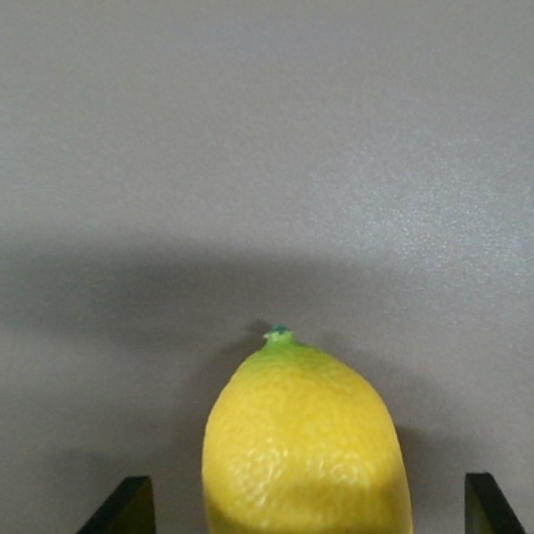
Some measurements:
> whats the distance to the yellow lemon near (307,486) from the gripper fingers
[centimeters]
around 3.7 centimeters
